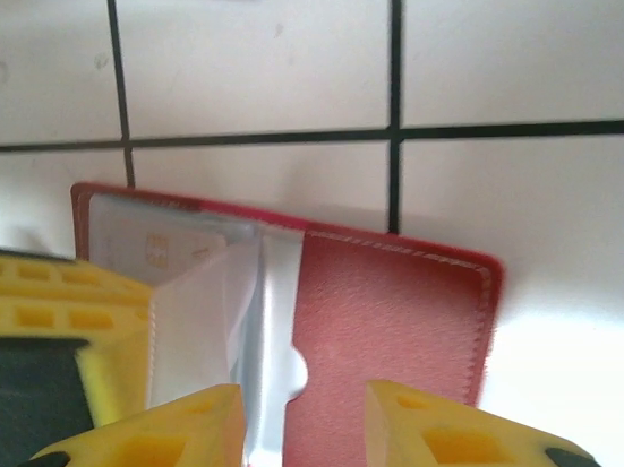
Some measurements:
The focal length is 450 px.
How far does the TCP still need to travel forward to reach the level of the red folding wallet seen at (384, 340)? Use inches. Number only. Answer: 1.7
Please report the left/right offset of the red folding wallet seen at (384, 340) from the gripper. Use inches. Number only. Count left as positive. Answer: -1.0
